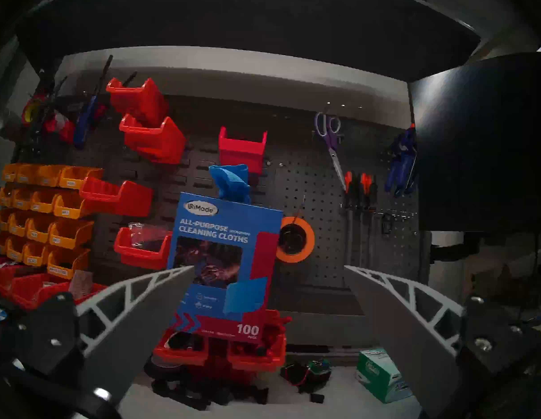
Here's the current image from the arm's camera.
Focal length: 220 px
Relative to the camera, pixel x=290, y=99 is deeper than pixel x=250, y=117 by 5.2 inches.
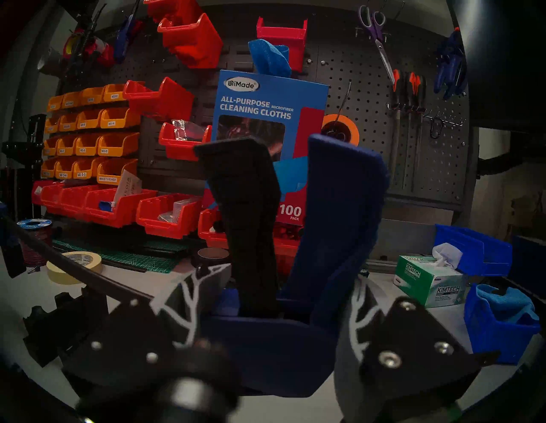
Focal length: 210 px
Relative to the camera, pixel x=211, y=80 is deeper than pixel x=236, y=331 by 17.3 inches.
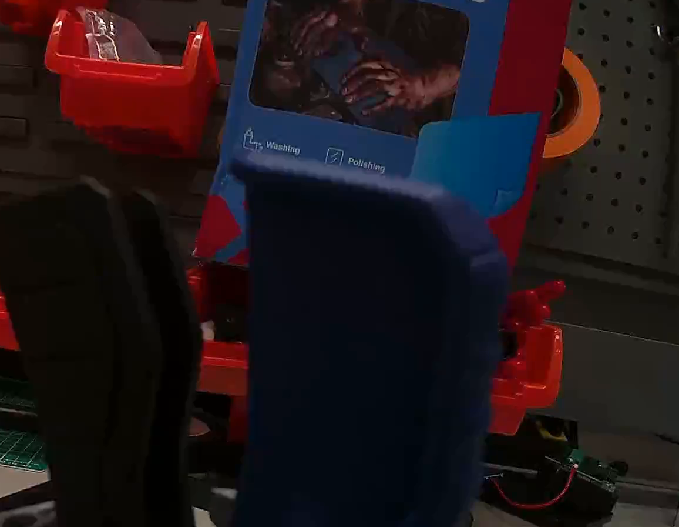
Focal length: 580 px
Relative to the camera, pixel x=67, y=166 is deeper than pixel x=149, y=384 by 17.3 inches.
